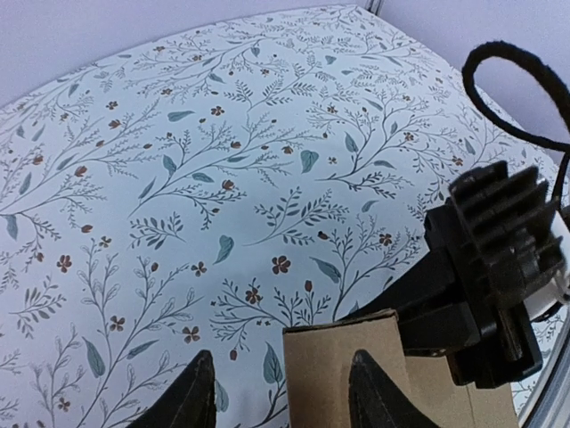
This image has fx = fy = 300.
What's the straight-line gap from fingertip to the cardboard at (x=319, y=351)?
Answer: around 3 centimeters
